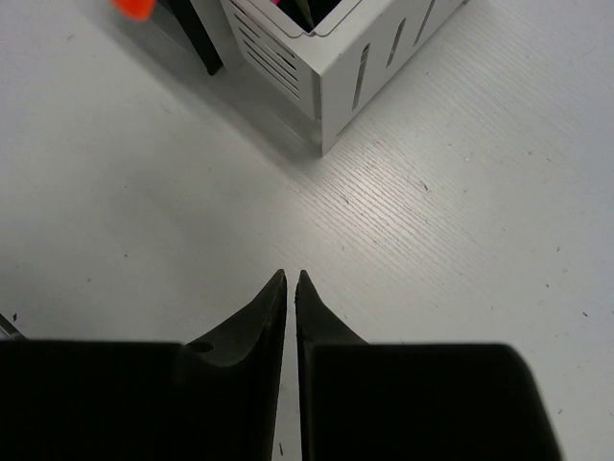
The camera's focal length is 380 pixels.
distance from camera to the spot at pixel <362, 20>?
a: 0.32 meters
b: 0.17 meters
Answer:
b
Guess how far the spot at pixel <308, 186> is from the lens.
a: 0.29 meters
b: 0.14 meters
Answer:
a
Is the camera more than 0.2 meters away from the spot at pixel <255, 232>?
a: Yes
b: No
Answer:
a
Can you tell how far the spot at pixel <115, 249> is from the camera?
a: 0.30 meters
b: 0.18 meters
Answer:
a
Say the depth of the spot at pixel <497, 113>.
a: 0.29 meters
b: 0.50 meters
c: 0.17 meters
d: 0.10 meters
Answer:
a
Can you tell if the spot at pixel <360, 202> is more than 0.6 meters away from the camera?
a: Yes
b: No
Answer:
b
Measure the straight-line distance from the spot at pixel <115, 249> to the spot at pixel <492, 329>.
a: 0.19 meters
b: 0.30 meters
Answer:
b
Depth estimate for the spot at pixel <492, 329>, please.
a: 0.28 meters
b: 0.46 meters
Answer:
a
